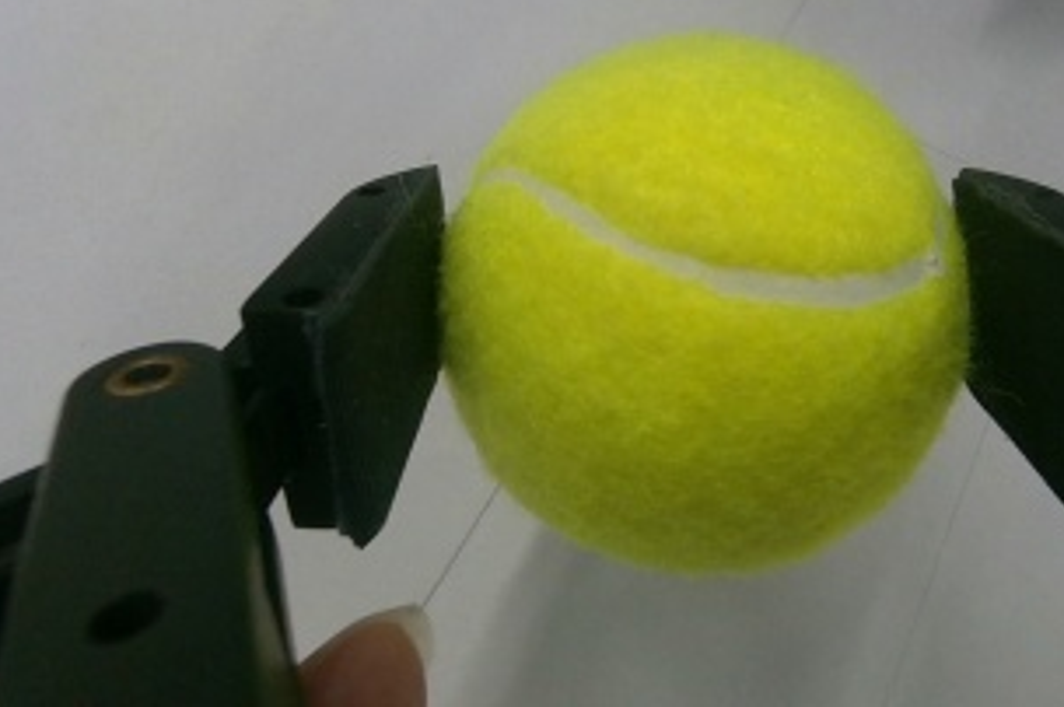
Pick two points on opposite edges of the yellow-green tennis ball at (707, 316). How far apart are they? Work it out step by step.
Physical span ≈ 5.8 cm
Edges: (707, 36), (707, 572)
Span in pixels = 572 - 36 = 536 px
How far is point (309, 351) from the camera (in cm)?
7.1
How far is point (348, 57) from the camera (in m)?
0.212
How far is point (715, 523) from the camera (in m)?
0.074
